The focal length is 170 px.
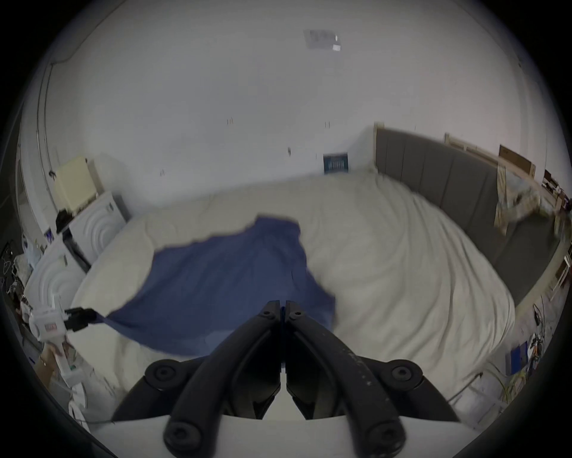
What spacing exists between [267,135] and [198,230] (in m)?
0.717

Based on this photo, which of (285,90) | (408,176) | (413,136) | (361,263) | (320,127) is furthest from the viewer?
(320,127)

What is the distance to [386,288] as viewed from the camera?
1.134ft

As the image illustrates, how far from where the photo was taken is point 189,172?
1.060 metres

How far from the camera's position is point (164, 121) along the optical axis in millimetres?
818

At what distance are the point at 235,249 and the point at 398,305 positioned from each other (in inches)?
19.68

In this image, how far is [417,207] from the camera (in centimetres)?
53.9

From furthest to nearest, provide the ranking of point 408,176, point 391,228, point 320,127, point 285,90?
point 320,127, point 285,90, point 408,176, point 391,228

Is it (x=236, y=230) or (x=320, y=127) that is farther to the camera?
(x=320, y=127)

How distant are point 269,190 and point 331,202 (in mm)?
382

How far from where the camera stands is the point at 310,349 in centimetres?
6.1

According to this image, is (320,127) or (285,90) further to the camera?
(320,127)

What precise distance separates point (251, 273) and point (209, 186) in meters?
0.930

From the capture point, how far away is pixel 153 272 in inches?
19.65

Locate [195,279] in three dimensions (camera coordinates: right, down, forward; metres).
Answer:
(-0.281, 0.154, 0.459)

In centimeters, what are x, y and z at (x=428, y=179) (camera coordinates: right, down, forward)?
(59.1, -20.8, 52.0)

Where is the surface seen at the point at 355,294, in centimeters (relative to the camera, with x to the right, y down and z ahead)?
(16.1, 15.0, 35.6)

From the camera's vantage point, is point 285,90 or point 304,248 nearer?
point 304,248

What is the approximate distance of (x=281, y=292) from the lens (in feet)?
1.304

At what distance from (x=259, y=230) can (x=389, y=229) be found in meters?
0.444

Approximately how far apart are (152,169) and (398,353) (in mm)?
1653

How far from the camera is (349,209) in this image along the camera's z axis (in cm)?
64.0

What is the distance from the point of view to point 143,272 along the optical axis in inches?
19.85
